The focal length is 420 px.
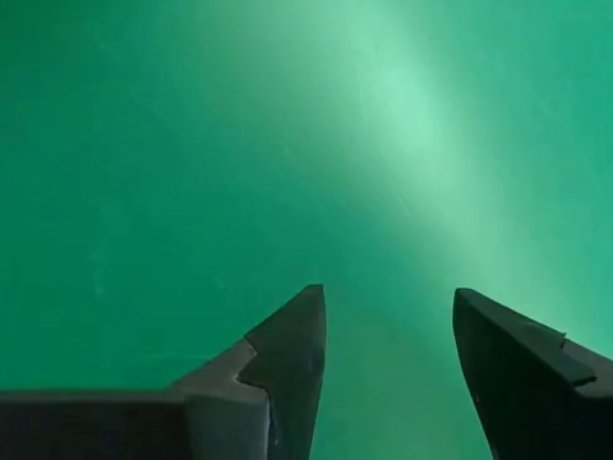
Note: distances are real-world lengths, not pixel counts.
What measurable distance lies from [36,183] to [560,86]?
27.0cm

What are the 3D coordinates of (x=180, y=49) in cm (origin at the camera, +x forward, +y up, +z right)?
(21.6, 9.1, -6.2)

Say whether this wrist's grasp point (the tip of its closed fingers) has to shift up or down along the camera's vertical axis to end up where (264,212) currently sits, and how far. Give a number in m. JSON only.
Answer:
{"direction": "up", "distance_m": 0.028}

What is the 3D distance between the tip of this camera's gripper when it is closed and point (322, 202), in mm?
109

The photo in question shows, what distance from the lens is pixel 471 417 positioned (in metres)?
0.208

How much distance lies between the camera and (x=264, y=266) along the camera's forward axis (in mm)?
214

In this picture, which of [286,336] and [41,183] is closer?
[286,336]

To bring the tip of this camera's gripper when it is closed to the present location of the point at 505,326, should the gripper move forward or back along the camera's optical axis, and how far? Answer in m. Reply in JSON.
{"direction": "back", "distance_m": 0.031}

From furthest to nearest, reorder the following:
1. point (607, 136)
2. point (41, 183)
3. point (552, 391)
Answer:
1. point (41, 183)
2. point (607, 136)
3. point (552, 391)

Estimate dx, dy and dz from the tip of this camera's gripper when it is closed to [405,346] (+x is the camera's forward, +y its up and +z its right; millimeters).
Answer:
(103, -41, 29)

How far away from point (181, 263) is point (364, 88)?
12.8 cm

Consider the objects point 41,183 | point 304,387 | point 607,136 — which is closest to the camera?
point 304,387

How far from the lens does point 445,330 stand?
20.6 cm

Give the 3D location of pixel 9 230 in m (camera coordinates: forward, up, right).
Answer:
(0.230, 0.000, -0.152)

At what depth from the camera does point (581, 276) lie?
19.7 cm

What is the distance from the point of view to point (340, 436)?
0.218 metres

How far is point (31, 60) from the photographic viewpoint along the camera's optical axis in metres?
0.225

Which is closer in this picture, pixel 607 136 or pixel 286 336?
pixel 286 336

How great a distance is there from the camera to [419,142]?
7.95 inches

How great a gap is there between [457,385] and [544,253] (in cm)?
8.2

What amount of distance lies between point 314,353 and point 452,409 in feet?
0.518

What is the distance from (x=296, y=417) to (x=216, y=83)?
7.10 inches

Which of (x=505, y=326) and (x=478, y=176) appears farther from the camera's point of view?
(x=478, y=176)

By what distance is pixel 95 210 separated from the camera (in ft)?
0.735

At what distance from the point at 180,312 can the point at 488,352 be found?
174 millimetres

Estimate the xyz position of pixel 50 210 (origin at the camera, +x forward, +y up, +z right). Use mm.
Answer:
(227, 10, -131)

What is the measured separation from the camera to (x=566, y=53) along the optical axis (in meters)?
0.191
